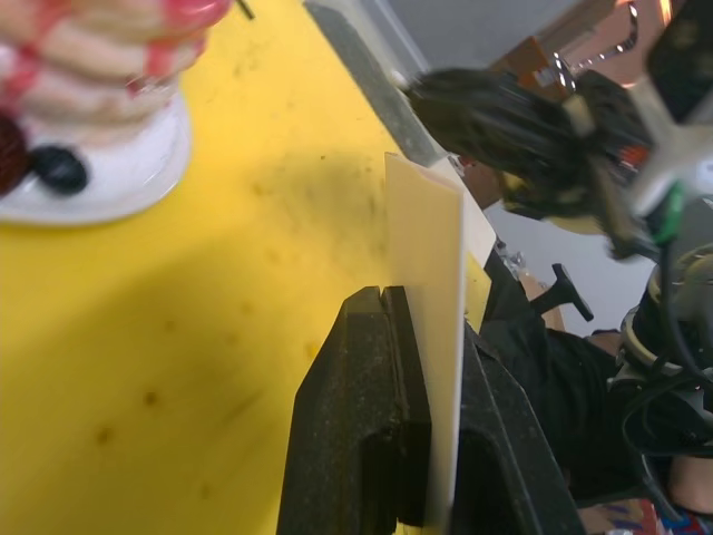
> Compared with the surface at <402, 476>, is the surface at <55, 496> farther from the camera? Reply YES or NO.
YES
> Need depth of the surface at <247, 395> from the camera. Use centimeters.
13.4
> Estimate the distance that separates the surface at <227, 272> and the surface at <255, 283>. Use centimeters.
1.2
